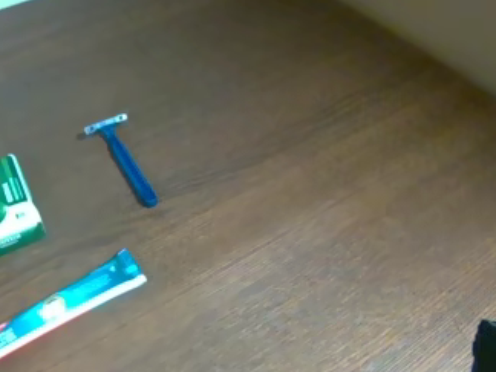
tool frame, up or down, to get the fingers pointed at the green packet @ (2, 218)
down
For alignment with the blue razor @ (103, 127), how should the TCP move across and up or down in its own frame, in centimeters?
11.0 cm left and 9.8 cm down
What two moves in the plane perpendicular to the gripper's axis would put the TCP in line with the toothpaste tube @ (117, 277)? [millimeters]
73 mm left and 164 mm down
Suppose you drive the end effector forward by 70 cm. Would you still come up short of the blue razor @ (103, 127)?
nope
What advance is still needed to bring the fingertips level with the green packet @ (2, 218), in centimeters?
27.7 cm
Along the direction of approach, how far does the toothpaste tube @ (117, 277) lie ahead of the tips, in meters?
0.242 m
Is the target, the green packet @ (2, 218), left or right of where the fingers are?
left
